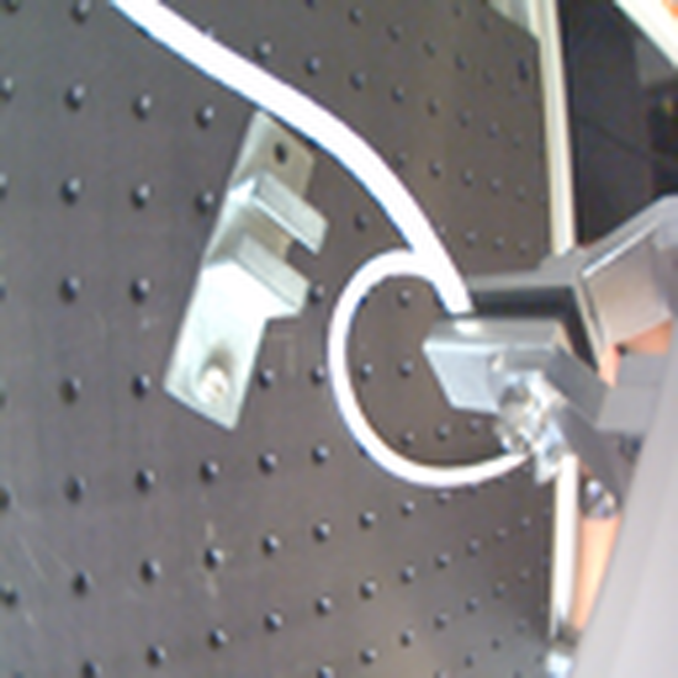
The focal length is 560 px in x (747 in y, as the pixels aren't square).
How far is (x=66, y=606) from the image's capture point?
0.166m

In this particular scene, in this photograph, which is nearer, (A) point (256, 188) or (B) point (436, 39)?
(A) point (256, 188)

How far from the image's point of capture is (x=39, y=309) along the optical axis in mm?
165

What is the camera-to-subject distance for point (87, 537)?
17.2 cm

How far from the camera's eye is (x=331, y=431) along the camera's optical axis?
234 mm

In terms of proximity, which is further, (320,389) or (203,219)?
(320,389)

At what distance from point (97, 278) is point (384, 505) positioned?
0.481 feet

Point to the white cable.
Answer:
(341,357)

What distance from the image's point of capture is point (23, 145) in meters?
0.161

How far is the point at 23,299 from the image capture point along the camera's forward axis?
0.161m

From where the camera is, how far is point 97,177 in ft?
0.579

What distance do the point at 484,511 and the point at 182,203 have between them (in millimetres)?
203

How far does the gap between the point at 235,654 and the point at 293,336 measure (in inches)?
3.89

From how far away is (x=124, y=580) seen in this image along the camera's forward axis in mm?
180

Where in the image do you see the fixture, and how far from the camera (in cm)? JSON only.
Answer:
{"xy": [235, 278], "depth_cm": 18.7}

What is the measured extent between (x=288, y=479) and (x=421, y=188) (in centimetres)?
12.5

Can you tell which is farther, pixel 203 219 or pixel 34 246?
pixel 203 219

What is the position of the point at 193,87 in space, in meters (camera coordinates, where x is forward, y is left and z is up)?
(0.198, 0.053, 0.071)

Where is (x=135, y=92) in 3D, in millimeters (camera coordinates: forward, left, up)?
(184, 71, 66)
